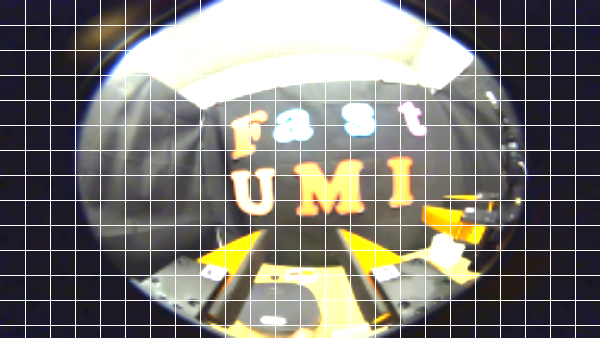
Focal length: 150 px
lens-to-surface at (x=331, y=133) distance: 82 centimetres.
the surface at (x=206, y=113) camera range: 107 centimetres.
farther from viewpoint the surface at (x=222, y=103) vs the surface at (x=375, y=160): The surface at (x=222, y=103).
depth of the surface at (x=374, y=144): 76 centimetres.
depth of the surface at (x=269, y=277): 62 centimetres.
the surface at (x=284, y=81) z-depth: 114 centimetres.
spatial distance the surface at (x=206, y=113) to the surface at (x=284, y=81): 79 centimetres.
